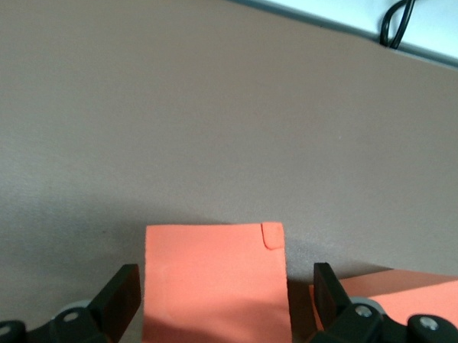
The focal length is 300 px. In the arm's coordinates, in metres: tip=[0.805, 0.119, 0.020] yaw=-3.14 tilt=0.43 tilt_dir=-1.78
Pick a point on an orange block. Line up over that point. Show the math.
Orange block: at (216, 282)
Where the gripper would land: (227, 268)
Error right in the image ≈ -0.006 m
Error up in the image ≈ -0.004 m
Image right, in the arm's axes = (cos(yaw), sin(yaw)) = (cos(-3.14), sin(-3.14)) = (-1.000, -0.002)
Image up, in the arm's axes = (-sin(yaw), cos(yaw)) = (0.002, -1.000)
Move = error right × image right + error up × image up = -0.006 × (-1.000, -0.002) + (-0.004) × (0.002, -1.000) = (0.006, 0.004) m
New position = tip + move = (0.805, 0.119) + (0.006, 0.004) = (0.811, 0.123) m
Distance to move = √(0.006² + 0.004²) = 0.007 m
Already lined up (within 0.02 m)? 0.007 < 0.02, so yes
